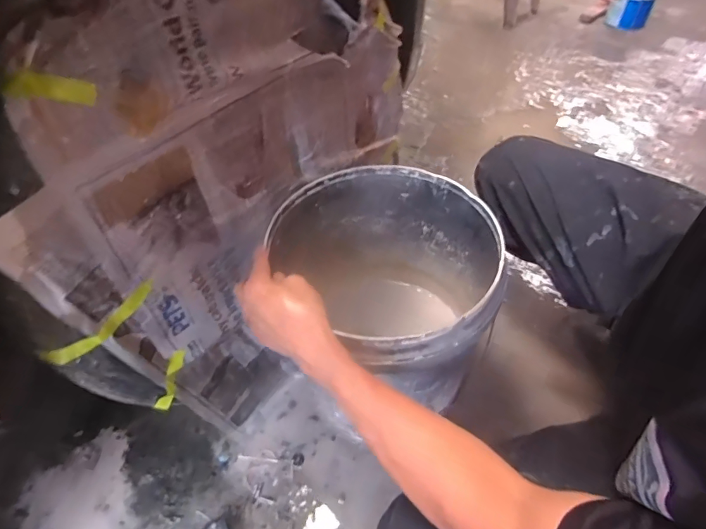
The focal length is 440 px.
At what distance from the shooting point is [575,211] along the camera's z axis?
0.63m

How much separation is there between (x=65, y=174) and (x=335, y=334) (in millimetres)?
288

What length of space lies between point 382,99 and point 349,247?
26.1cm

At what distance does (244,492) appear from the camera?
0.70 meters

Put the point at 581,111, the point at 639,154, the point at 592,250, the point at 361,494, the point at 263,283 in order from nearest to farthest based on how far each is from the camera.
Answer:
the point at 263,283
the point at 592,250
the point at 361,494
the point at 639,154
the point at 581,111

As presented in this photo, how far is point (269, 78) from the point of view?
0.51 m

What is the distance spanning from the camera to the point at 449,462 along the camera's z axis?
38.1cm

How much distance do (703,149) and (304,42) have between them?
1.24m

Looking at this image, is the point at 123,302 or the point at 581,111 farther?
the point at 581,111

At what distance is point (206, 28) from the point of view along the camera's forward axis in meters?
0.43

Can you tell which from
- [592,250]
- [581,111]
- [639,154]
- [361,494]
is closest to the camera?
[592,250]

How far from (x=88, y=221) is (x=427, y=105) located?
121.9cm

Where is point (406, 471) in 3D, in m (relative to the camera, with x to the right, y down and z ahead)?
(0.047, 0.182, 0.387)

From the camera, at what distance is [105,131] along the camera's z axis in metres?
0.39

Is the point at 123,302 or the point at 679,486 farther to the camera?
the point at 123,302

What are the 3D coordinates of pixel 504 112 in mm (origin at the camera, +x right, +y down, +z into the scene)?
(484, -485, 1403)

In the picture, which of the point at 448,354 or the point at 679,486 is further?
the point at 448,354

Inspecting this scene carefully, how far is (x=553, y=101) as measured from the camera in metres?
1.42

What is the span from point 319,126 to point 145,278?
1.047ft

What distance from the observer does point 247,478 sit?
711mm

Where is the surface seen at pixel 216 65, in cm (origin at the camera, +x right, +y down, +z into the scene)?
(-14.0, -20.5, 45.1)

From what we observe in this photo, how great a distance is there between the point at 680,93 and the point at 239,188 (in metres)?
1.47

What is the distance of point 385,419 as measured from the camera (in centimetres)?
39.9
